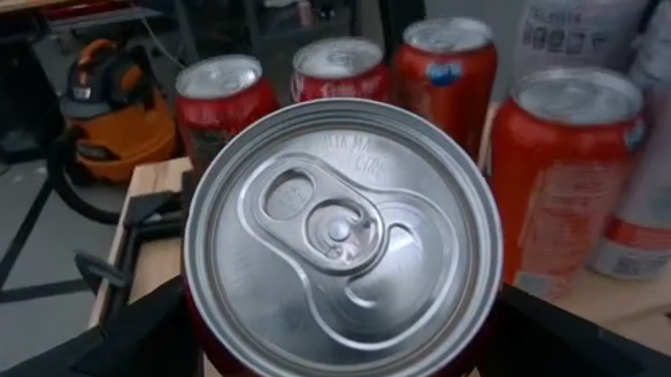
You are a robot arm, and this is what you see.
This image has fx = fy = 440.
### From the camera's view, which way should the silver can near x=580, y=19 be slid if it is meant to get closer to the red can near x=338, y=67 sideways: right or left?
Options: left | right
left

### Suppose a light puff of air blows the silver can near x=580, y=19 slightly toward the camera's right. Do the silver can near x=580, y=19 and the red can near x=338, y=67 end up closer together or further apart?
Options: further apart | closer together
further apart

